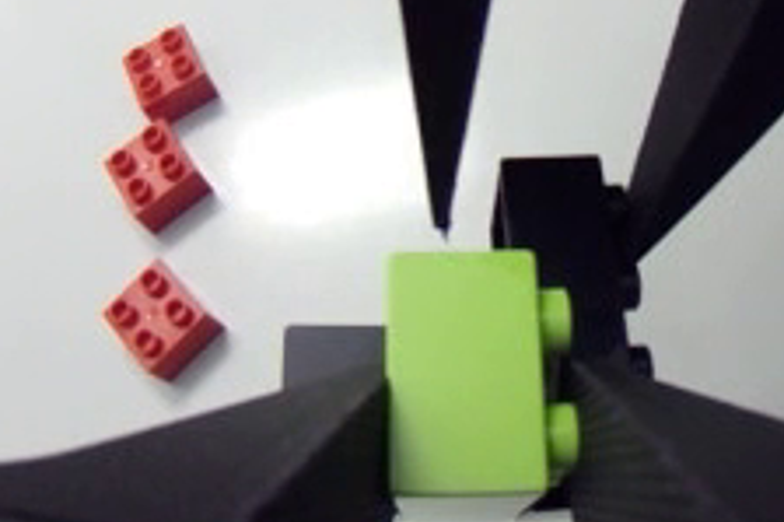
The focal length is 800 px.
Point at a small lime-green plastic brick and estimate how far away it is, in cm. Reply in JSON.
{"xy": [481, 432], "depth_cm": 10.2}
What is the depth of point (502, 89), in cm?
32.0
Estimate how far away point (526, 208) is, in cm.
13.9
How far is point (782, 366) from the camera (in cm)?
26.4
